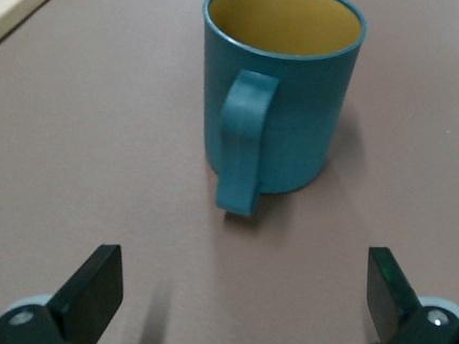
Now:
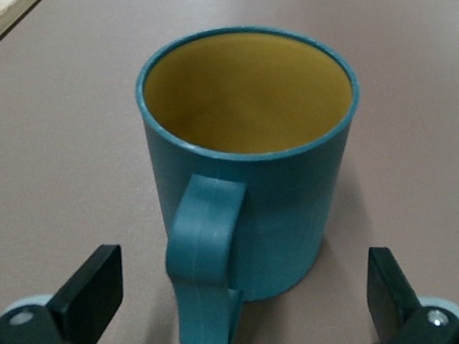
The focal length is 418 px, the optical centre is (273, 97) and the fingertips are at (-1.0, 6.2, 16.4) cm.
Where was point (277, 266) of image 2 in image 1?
[291, 162]
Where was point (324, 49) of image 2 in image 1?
[342, 2]
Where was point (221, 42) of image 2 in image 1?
out of view
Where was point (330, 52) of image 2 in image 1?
[347, 3]
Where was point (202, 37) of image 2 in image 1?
out of view
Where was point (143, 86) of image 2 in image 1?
[208, 7]
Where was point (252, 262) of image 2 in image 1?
[273, 153]
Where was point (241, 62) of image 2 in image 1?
[276, 8]
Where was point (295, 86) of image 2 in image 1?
[316, 29]
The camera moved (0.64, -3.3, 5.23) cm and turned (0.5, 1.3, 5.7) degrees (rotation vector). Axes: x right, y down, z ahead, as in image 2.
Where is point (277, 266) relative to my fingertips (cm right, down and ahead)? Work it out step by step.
In image 1: (291, 162)
Lens distortion: small
Corrected for the turn = (291, 162) rotated by (-0.5, -1.3, -5.7) degrees = (288, 164)
Parallax in y = 164 − 266 = -102 px
Pixels from centre = 164 − 97 = 67 px
Depth = (focal length × move down − pixels from centre × move ahead) / parallax = (418 × (-3.3) − 67 × 5.23) / (-102) = (-1379.4 − 350.41) / (-102) = -1729.81 / (-102) = 17.0 cm
Right of the camera = (x − centre x) × depth / focal length = (277 − 273) × 17.0 / 418 = 0.2 cm
Down from the camera = (y − centre y) × depth / focal length = (266 − 97) × 17.0 / 418 = 6.9 cm
Offset = (right, down, depth) − fingertips = (0.2, 6.9, 17.0) − (-1.0, 6.2, 16.4) = (1.2, 0.7, 0.6) cm
Between the fingers? maybe
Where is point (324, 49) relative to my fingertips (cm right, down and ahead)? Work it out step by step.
In image 1: (342, 2)
Lens distortion: small
Corrected for the turn = (342, 2) rotated by (-0.5, -1.3, -5.7) degrees = (323, 0)
Parallax in y = 0 − 49 = -49 px
Pixels from centre = 0 − 97 = -97 px
Depth = (focal length × move down − pixels from centre × move ahead) / parallax = (418 × (-3.3) − (-97) × 5.23) / (-49) = (-1379.4 − (-507.31)) / (-49) = -872.09 / (-49) = 17.8 cm
Right of the camera = (x − centre x) × depth / focal length = (324 − 273) × 17.8 / 418 = 2.2 cm
Down from the camera = (y − centre y) × depth / focal length = (49 − 97) × 17.8 / 418 = -2.0 cm
Offset = (right, down, depth) − fingertips = (2.2, -2.0, 17.8) − (-1.0, 6.2, 16.4) = (3.2, -8.2, 1.4) cm
Between the fingers? no
